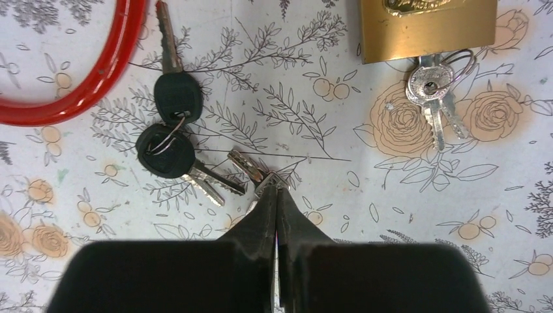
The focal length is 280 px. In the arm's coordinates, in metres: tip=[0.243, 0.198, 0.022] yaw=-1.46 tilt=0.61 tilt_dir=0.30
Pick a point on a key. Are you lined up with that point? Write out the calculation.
Key: at (167, 159)
Going straight down, the gripper lands at: (281, 182)
Gap right in the picture ≈ -0.060 m
Gap up in the picture ≈ 0.018 m
Picture right, in the arm's axes = (cos(yaw), sin(yaw)) = (cos(-1.46), sin(-1.46)) = (0.111, -0.994)
Picture up, in the arm's axes = (-sin(yaw), cos(yaw)) = (0.994, 0.111)
Move = gap right × picture right + gap up × picture up = -0.060 × (0.111, -0.994) + 0.018 × (0.994, 0.111) = (0.011, 0.062) m
Target = tip + move = (0.243, 0.198) + (0.011, 0.062) = (0.254, 0.260) m
Distance to move = √(0.011² + 0.062²) = 0.063 m
Lined up (within 0.02 m)? 0.063 ≥ 0.02, so no
